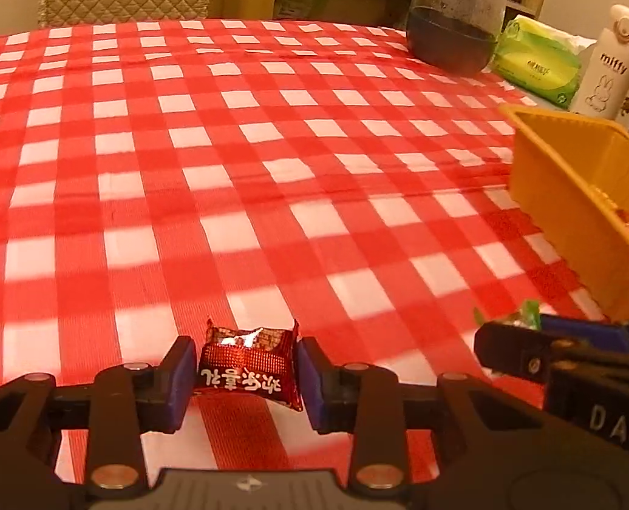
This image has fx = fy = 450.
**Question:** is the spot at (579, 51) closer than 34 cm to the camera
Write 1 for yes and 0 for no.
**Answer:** 0

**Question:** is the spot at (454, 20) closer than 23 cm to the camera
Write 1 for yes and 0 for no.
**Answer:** 0

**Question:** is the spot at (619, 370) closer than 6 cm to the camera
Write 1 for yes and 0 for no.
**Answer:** 0

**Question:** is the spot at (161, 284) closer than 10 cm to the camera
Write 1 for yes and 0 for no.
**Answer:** 0

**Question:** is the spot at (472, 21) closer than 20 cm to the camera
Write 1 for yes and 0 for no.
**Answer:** 0

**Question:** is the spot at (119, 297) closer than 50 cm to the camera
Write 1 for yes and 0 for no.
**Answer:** 1

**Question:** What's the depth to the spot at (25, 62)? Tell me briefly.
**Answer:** Looks like 36.9 cm.

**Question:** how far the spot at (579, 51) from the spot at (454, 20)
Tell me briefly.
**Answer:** Just about 23.0 cm.

